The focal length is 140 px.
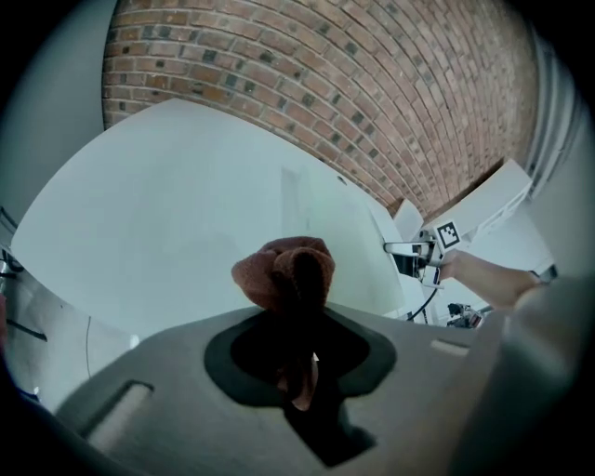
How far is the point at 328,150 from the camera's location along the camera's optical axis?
1.774ft

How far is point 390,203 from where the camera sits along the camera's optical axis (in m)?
0.848

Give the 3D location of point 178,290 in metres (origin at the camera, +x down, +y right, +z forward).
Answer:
(0.061, -0.133, 0.121)

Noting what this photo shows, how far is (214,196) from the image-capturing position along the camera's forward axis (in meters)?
0.206

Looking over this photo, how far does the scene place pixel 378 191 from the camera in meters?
0.760

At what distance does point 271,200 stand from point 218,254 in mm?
153

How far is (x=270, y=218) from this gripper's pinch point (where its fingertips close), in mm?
175

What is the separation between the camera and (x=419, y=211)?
37.02 inches

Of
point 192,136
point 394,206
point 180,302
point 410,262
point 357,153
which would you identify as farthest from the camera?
point 394,206

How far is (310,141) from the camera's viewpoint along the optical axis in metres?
0.507

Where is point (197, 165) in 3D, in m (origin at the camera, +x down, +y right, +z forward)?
(-0.130, -0.188, 0.213)

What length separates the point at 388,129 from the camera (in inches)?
17.83

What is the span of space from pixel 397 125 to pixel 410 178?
37.5 centimetres

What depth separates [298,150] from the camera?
1.648ft

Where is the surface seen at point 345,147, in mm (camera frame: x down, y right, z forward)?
(-383, 204, 532)

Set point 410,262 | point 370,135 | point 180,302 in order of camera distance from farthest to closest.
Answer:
point 370,135 → point 410,262 → point 180,302

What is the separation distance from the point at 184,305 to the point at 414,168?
102.8 centimetres

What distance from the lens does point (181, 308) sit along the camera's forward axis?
11.5 centimetres

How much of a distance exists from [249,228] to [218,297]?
0.369ft

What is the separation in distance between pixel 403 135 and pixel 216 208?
78.3cm

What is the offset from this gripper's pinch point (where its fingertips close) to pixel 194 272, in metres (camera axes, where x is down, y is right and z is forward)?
(-0.009, -0.131, 0.032)

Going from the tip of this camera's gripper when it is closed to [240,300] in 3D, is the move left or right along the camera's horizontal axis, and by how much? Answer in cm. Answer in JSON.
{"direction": "left", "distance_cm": 8.0}

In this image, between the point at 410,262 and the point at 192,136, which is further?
the point at 410,262

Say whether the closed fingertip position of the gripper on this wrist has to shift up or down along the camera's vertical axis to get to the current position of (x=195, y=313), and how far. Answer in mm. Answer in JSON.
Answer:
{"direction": "down", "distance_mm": 32}

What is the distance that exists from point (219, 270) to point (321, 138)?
58.4cm

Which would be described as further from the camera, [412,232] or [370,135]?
[412,232]

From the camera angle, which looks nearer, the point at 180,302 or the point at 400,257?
the point at 180,302
